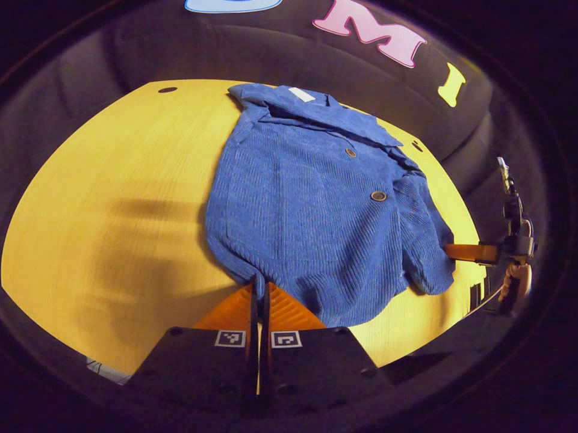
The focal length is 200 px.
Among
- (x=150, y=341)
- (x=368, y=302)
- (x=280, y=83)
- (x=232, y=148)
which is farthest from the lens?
(x=280, y=83)

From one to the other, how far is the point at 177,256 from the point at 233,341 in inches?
4.01

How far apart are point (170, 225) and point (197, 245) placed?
34mm

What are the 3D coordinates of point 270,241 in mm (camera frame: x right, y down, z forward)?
(-15, 24, 159)

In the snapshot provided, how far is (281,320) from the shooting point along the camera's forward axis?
0.294 feet

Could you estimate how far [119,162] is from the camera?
0.162 m

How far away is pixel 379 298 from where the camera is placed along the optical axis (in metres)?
0.147

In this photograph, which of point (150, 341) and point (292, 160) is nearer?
point (150, 341)

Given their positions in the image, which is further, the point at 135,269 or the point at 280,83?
the point at 280,83

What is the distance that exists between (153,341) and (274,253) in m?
0.132

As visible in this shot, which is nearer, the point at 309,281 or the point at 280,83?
the point at 309,281

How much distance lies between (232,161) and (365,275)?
180mm

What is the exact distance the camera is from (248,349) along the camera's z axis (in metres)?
0.060

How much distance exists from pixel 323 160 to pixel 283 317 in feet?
0.669

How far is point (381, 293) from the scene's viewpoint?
0.489 feet

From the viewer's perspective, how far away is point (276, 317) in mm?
93

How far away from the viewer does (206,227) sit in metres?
0.144

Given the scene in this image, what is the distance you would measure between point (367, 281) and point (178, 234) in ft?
0.560

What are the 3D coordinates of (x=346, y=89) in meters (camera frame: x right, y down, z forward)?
(0.190, -0.424, 0.438)

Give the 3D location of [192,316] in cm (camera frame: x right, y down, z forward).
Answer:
(-6.9, 8.6, 11.3)

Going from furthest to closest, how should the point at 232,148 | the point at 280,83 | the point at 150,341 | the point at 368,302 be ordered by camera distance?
1. the point at 280,83
2. the point at 232,148
3. the point at 368,302
4. the point at 150,341

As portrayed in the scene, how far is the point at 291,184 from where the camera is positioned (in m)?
0.199

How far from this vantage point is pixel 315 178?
214mm
